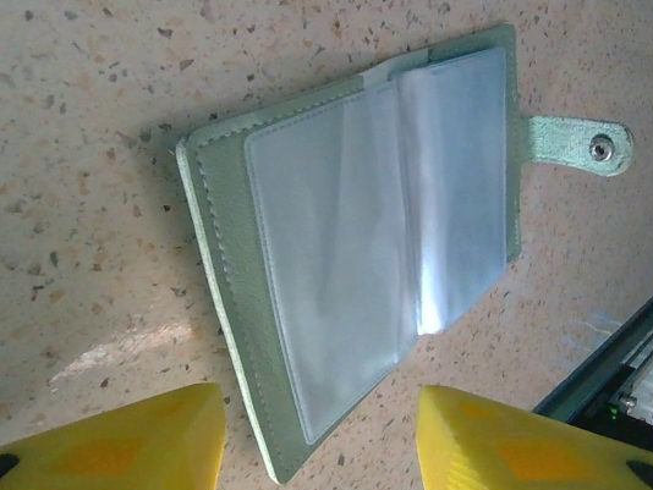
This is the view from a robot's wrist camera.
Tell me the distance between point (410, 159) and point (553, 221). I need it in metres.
0.159m
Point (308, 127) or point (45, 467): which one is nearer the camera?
Point (45, 467)
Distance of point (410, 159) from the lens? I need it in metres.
0.151m
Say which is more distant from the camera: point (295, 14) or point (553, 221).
Point (553, 221)
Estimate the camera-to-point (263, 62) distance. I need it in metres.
0.117m
